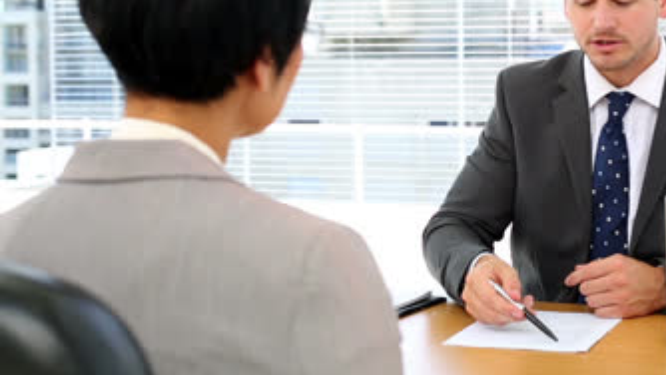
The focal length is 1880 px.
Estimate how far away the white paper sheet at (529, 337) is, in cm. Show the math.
Edge pixels: (443, 344), (621, 320)
Actual size ~ 26.2 cm
Size in pixels = sqrt((621 - 443)**2 + (344 - 320)**2) = 180 px
Depth = focal length * actual size / size in pixels = 1880 * 26.2 / 180 = 273.6 cm
